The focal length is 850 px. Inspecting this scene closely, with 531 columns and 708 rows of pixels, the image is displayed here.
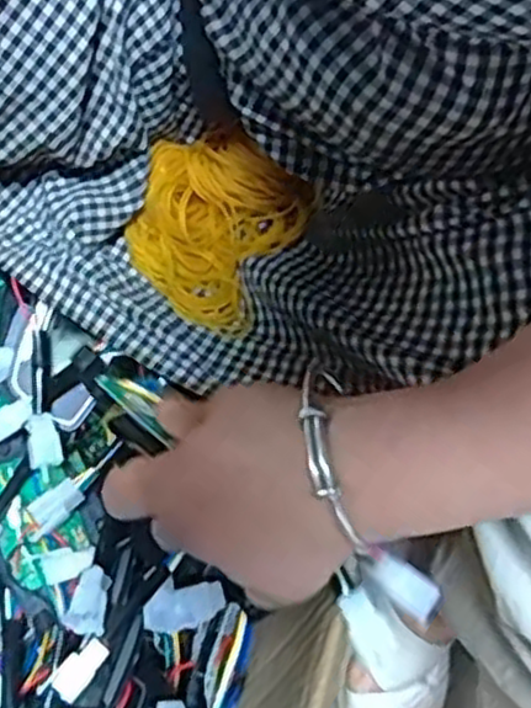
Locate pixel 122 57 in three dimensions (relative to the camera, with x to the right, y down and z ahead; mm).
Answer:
(-81, -168, 461)

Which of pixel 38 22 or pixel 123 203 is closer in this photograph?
pixel 38 22

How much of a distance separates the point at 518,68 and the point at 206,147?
24.7cm

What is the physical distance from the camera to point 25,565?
502mm

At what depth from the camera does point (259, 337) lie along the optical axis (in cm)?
50.9

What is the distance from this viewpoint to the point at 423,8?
0.927 ft

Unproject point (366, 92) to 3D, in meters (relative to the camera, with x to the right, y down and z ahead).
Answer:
(0.042, -0.108, 0.346)

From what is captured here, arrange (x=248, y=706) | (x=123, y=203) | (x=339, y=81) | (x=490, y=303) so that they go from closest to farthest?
(x=339, y=81) → (x=490, y=303) → (x=248, y=706) → (x=123, y=203)

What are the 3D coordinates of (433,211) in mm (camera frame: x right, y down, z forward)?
(84, -72, 429)

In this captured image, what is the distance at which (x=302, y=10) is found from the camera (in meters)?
0.341

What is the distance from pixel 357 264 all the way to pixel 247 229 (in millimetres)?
83

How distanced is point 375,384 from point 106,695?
0.218 m

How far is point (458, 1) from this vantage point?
0.891 feet

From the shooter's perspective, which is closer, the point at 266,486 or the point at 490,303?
the point at 266,486

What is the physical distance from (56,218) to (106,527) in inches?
7.62

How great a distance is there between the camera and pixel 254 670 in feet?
1.578

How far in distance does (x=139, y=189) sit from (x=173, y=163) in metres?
0.028

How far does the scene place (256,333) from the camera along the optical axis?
0.512 meters

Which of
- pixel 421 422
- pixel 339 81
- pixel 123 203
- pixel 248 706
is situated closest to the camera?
pixel 421 422

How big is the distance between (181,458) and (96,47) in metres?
0.239

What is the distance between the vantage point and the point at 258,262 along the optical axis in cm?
52.5

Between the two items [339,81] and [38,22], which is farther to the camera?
[38,22]

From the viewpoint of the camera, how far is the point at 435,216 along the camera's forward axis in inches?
16.84
